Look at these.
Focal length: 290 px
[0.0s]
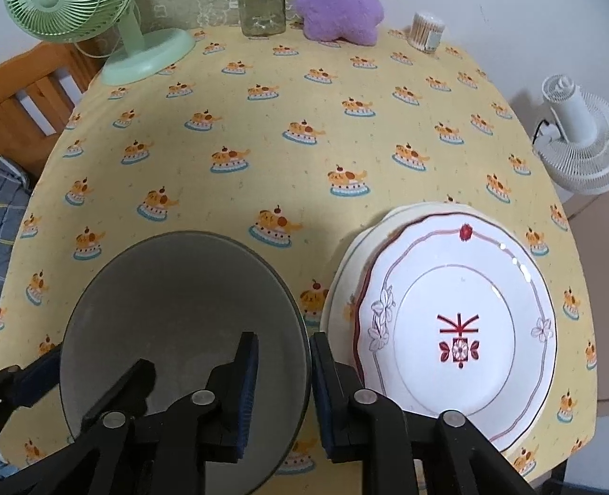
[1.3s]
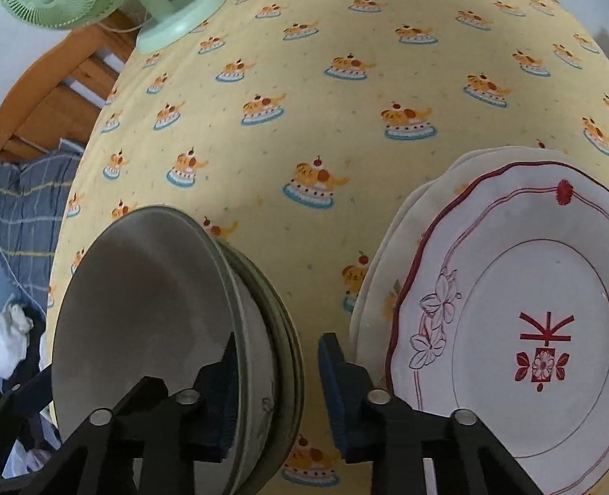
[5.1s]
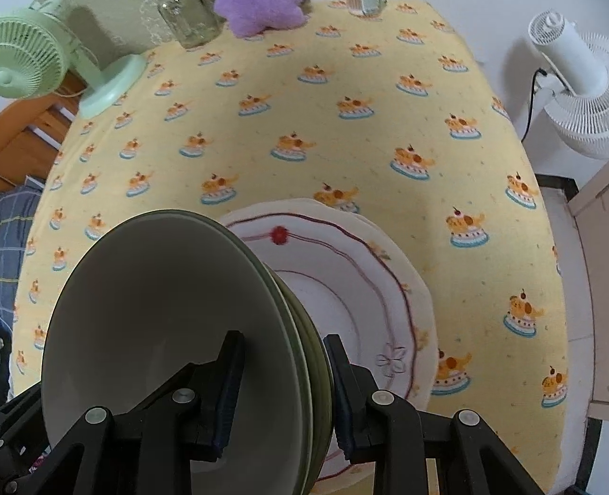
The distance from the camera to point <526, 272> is 8 inches.
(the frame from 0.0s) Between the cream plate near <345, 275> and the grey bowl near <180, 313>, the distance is 4 inches.
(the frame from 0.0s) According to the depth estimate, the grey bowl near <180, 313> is 5 inches from the camera.
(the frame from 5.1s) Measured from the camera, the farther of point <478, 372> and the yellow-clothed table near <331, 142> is the yellow-clothed table near <331, 142>.
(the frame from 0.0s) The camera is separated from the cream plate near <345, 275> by 7 inches.
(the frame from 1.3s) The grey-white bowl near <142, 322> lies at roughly 5 inches from the camera.
